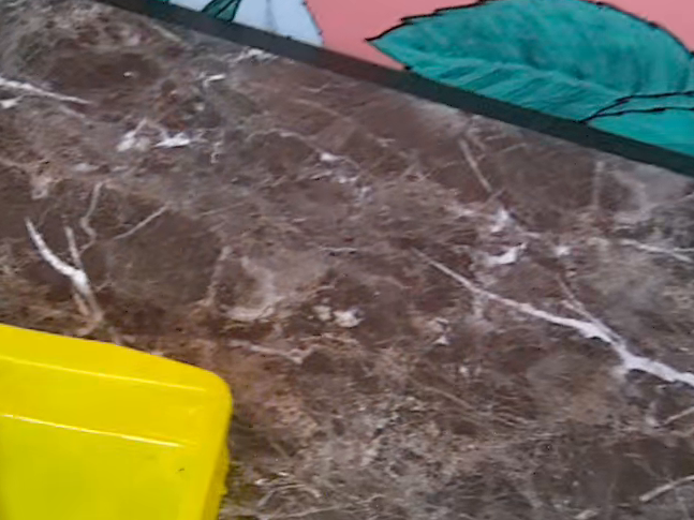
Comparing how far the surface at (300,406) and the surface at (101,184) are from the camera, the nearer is the surface at (300,406).
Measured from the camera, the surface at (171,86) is 51.4 cm away.
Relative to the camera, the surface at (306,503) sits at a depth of 36.6 cm.
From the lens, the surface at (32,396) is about 34.7 cm away.
